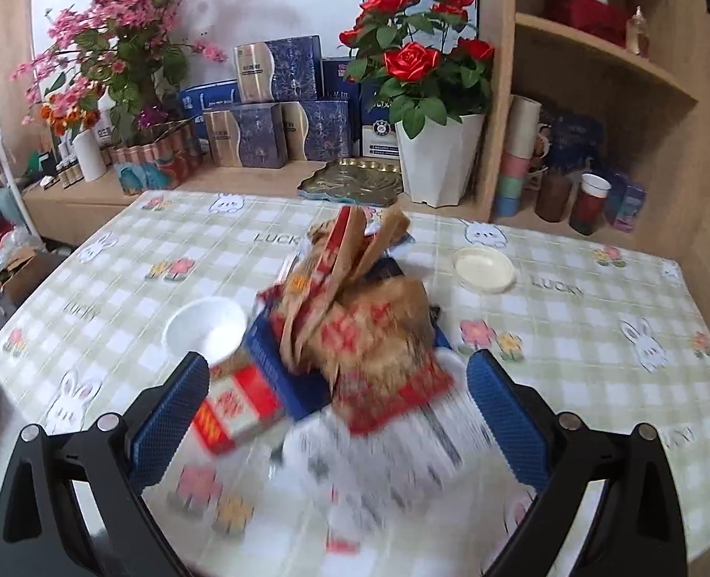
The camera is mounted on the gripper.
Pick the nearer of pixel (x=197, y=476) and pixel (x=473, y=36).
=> pixel (x=197, y=476)
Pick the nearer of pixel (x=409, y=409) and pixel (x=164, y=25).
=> pixel (x=409, y=409)
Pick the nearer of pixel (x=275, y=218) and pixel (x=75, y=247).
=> pixel (x=275, y=218)
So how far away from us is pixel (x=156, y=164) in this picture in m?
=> 0.643 metres
